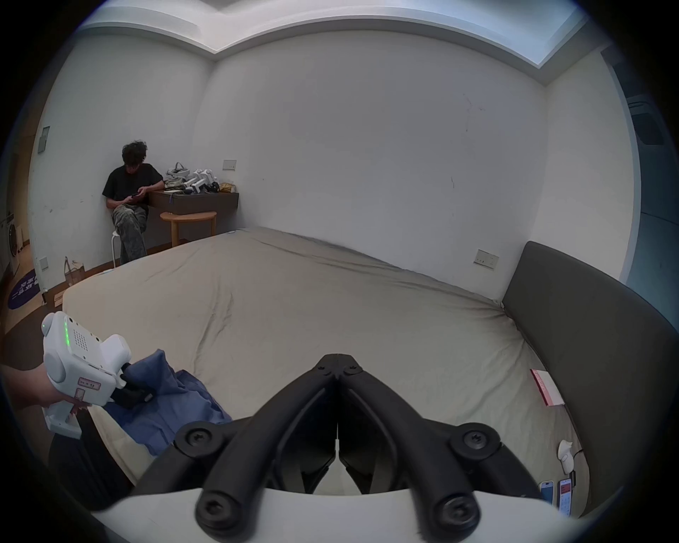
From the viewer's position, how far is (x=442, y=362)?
1.801 ft

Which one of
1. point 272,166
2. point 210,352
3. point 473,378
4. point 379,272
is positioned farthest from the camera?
point 272,166

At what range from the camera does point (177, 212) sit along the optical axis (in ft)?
3.50

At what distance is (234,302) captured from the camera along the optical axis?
617 mm

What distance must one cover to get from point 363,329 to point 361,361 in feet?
0.47

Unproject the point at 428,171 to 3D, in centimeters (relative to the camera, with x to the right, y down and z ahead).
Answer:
(55.1, -62.3, 107.3)

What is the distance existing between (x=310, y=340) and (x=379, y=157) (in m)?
1.15

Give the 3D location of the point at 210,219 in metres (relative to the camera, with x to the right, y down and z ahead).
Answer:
(-0.980, -0.401, 1.291)

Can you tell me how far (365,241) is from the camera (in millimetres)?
1339

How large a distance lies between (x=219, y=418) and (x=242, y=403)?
6.2 cm

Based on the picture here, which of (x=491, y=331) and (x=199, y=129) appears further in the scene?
(x=199, y=129)

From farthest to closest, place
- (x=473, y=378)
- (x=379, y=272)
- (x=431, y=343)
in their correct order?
(x=379, y=272) > (x=431, y=343) > (x=473, y=378)

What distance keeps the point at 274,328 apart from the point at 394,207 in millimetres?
1030

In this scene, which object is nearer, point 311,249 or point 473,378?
point 473,378

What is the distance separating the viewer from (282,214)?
1.46 meters

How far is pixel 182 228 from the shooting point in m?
1.57

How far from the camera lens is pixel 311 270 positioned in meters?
0.98

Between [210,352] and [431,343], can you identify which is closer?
[210,352]

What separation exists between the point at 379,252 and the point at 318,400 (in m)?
1.30

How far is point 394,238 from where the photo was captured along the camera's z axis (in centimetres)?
127.2

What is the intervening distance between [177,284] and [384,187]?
1.23m

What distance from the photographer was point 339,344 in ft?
1.82

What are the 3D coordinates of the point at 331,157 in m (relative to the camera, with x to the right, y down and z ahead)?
(-0.051, -0.774, 1.219)
